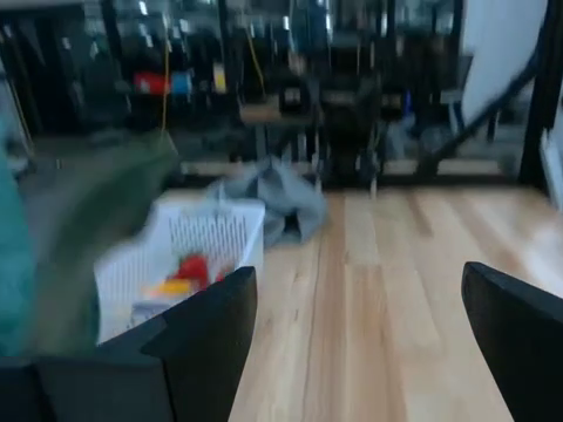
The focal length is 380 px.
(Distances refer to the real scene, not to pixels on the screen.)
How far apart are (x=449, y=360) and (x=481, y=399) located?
0.140 ft

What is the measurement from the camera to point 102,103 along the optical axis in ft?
14.960

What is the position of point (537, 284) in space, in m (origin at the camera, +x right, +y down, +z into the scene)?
(0.293, 0.084, 0.401)

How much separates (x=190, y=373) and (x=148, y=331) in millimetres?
11

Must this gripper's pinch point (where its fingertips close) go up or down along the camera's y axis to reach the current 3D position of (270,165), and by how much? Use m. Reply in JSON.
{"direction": "up", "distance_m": 0.092}

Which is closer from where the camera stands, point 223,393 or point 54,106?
point 223,393

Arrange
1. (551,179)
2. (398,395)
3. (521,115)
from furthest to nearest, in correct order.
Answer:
(521,115)
(551,179)
(398,395)

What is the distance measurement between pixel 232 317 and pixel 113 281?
0.341 m

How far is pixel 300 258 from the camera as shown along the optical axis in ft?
1.625

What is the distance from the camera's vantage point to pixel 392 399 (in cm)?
27.6

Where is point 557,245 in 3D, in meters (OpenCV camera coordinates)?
(0.381, 0.048, 0.482)

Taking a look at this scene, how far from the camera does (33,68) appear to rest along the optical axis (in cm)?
462.9

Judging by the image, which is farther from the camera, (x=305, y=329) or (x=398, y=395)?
(x=305, y=329)

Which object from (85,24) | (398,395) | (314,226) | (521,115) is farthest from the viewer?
(85,24)

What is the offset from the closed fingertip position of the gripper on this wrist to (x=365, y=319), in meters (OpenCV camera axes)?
(0.061, 0.087, 0.260)

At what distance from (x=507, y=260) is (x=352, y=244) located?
0.202 meters

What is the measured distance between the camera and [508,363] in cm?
7.8

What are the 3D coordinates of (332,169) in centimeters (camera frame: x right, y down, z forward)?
(10.3, -8.3, 74.9)

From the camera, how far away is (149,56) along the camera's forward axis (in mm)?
4182

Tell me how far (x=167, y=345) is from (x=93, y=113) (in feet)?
17.000

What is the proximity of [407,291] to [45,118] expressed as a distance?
5475mm

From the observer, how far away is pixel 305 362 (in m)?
0.319

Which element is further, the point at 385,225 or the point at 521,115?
the point at 521,115

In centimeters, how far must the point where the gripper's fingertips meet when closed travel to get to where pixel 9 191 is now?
14.7

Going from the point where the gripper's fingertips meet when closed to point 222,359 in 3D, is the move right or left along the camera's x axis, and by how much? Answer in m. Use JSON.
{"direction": "left", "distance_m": 0.034}

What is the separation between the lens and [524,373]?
7.3 cm

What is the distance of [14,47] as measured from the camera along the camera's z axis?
4576mm
